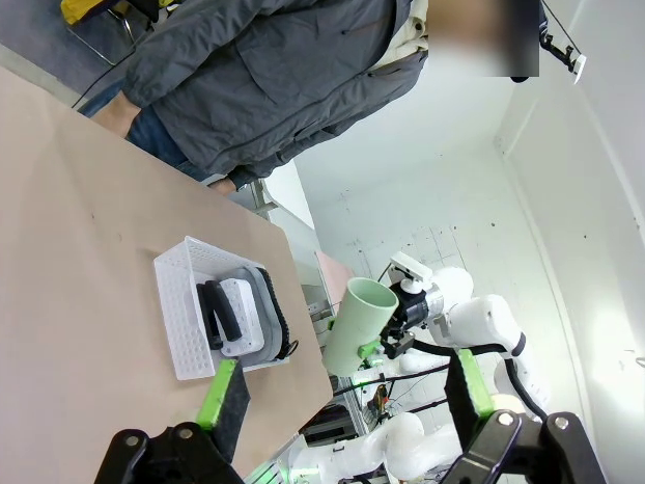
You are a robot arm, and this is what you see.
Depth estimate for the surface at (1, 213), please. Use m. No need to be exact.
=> The surface at (1, 213) is at a depth of 0.30 m.
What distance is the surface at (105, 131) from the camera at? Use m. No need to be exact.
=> Looking through the camera, the surface at (105, 131) is about 0.52 m away.
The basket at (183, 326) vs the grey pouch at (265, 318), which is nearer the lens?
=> From the camera's viewpoint, the closer of the basket at (183, 326) and the grey pouch at (265, 318) is the basket.
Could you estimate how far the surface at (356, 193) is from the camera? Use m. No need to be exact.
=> The distance from the camera to the surface at (356, 193) comes out to 4.31 m.
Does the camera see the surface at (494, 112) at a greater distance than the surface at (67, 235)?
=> yes
